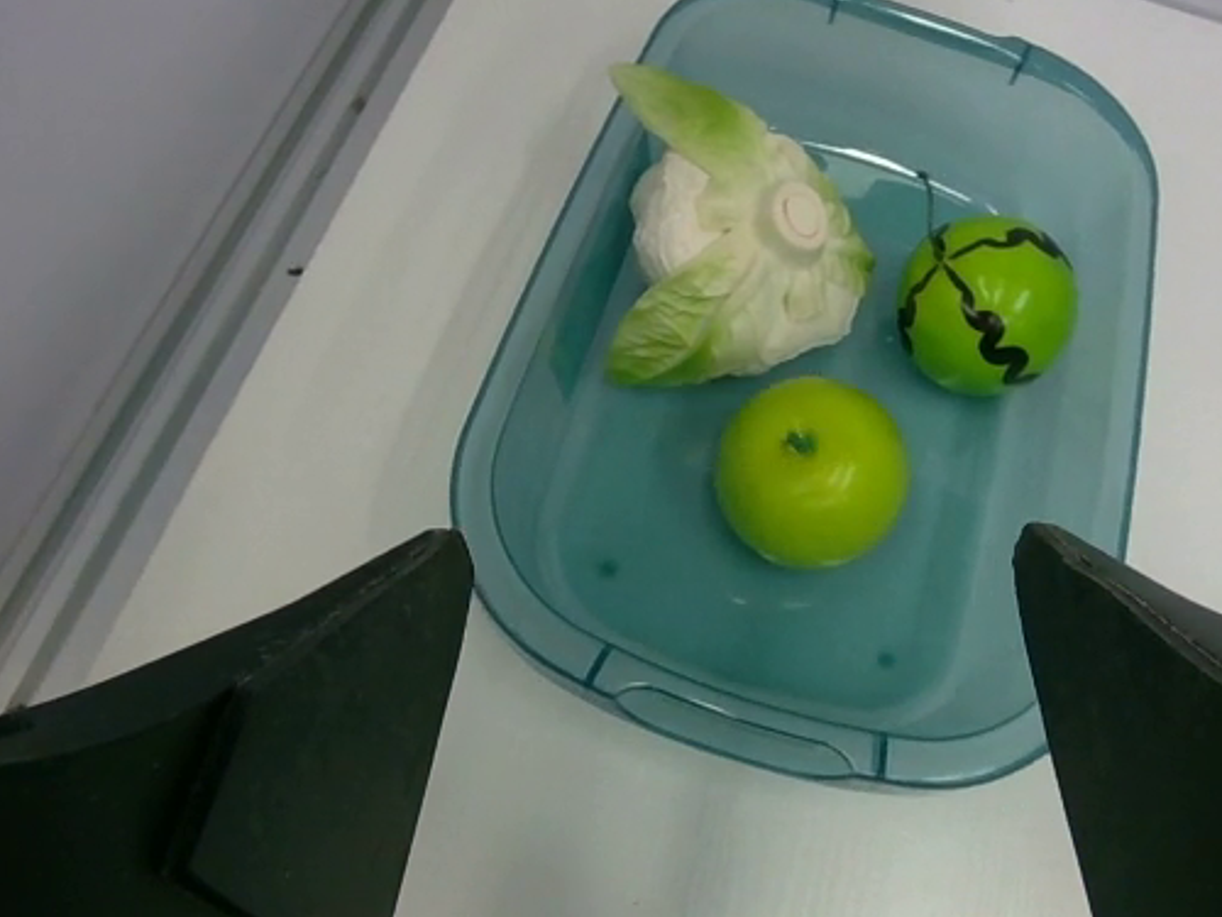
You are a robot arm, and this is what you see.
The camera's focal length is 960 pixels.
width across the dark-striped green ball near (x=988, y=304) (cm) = 7.8
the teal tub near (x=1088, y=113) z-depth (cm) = 46.9
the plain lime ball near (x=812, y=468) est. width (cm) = 7.9
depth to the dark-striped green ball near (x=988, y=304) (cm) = 40.8
